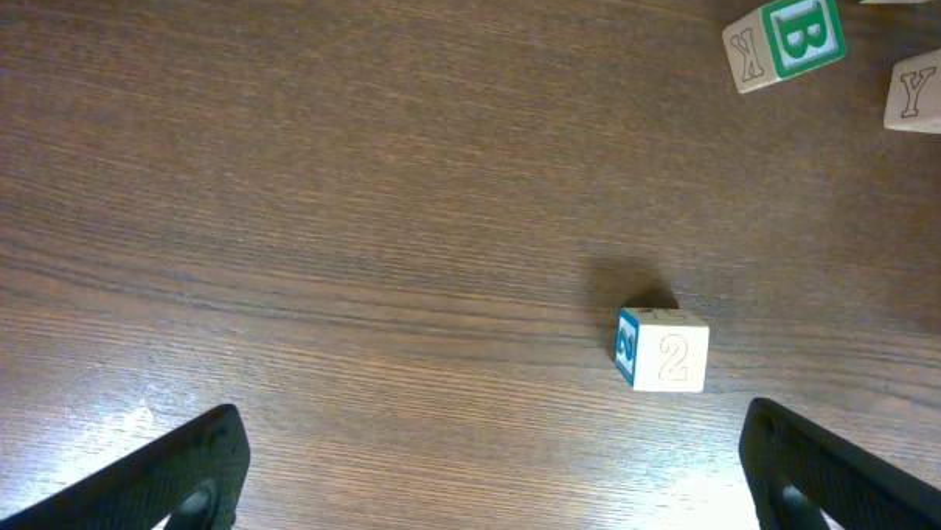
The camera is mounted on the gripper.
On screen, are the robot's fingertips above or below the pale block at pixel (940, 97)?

Below

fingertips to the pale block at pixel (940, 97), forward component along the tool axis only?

Roughly 14.4 cm

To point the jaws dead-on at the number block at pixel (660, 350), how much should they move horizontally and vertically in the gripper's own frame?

Right by 6.9 cm and down by 5.8 cm

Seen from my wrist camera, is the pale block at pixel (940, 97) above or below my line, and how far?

Up by 3.9 cm

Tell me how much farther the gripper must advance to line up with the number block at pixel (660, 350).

Roughly 10.1 cm

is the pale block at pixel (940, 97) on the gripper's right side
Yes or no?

Yes

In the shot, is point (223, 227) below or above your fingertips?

Above

